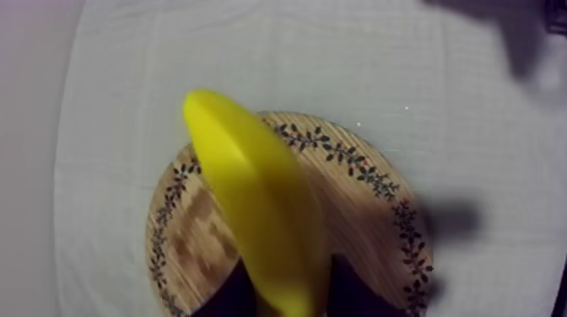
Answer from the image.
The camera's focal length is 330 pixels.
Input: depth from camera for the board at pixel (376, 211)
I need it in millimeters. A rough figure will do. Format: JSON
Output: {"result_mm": 286}
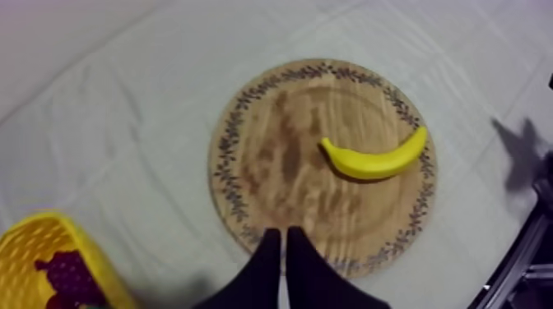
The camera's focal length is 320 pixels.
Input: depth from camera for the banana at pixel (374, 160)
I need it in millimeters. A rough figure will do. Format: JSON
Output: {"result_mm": 396}
